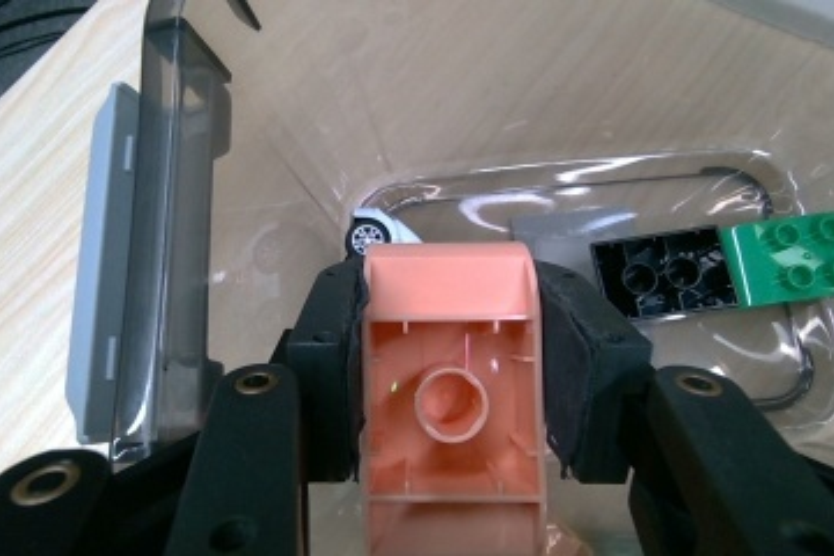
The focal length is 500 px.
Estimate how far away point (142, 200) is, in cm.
10.8
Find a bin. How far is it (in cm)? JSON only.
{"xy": [161, 232], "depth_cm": 10.5}
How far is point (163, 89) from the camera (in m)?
0.115
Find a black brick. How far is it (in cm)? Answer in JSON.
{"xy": [666, 272], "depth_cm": 18.9}
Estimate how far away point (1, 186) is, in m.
0.266
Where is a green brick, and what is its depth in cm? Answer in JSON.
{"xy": [800, 253], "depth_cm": 18.8}
